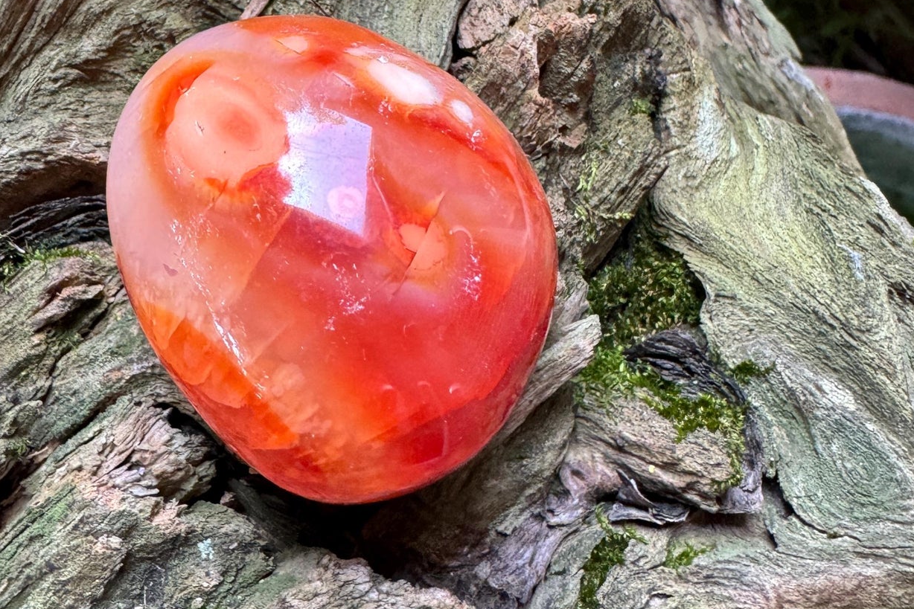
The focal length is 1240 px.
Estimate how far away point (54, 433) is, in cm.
15.4
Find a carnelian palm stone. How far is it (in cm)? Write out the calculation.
Position in the image: (333, 253)
Edges: (199, 38), (457, 463)
Size in pixels = sqrt((457 - 199)**2 + (463 - 38)**2) = 497 px
True size ~ 5.8 cm
Distance from the camera = focal length * true size / size in pixels = 1240 * 5.8 / 497 = 14.5 cm
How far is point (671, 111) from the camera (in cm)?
19.4
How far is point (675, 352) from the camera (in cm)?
16.8
